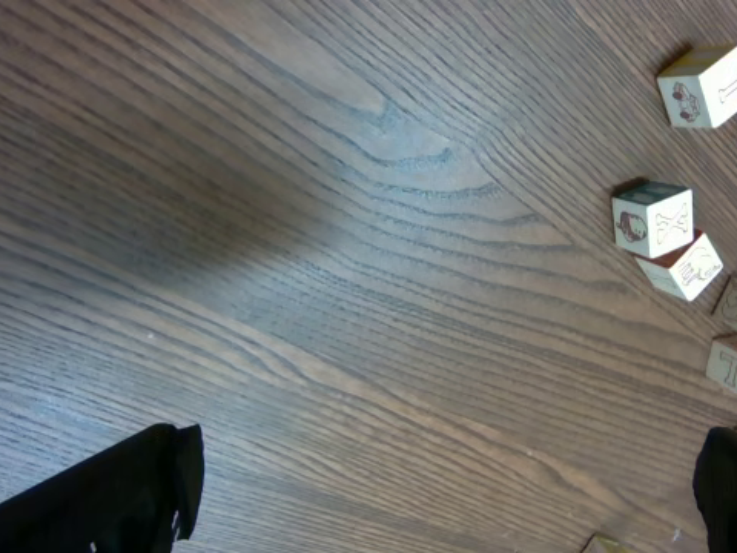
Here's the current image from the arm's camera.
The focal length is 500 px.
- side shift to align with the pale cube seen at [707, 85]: right: 140 mm
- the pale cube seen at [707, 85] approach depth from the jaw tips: 197 mm
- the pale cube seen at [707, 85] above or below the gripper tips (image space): above
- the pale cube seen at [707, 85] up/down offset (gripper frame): up: 50 mm
